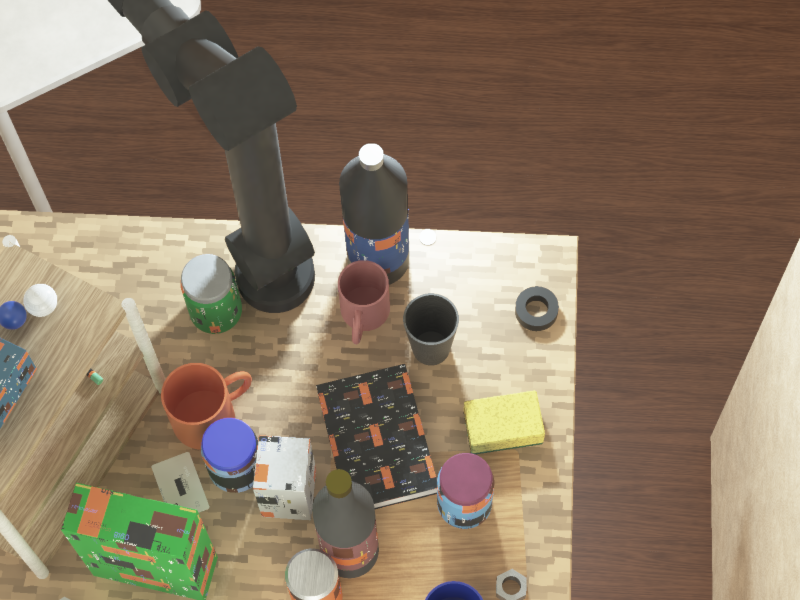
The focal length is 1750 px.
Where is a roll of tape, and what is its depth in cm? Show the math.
Pixel: (536, 296)
Edges: (537, 286), (537, 330)
Size in pixels = 330 - 286 = 44 px
Physical size: about 6.4 cm
Distance from the camera = focal length * physical size / size in pixels = 1750 * 6.4 / 44 = 254.5 cm
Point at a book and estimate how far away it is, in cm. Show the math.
Pixel: (379, 435)
Edges: (361, 374), (394, 504)
Size in pixels = sqrt((394 - 361)^2 + (504 - 374)^2) = 134 px
Physical size: about 18.4 cm
Distance from the camera = focal length * physical size / size in pixels = 1750 * 18.4 / 134 = 240.3 cm
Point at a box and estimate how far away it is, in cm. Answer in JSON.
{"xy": [140, 541], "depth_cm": 208.9}
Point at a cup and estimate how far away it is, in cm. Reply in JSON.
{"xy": [431, 327], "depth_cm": 241.3}
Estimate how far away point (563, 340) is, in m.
2.418
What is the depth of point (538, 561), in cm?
229.6
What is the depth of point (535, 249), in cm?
247.3
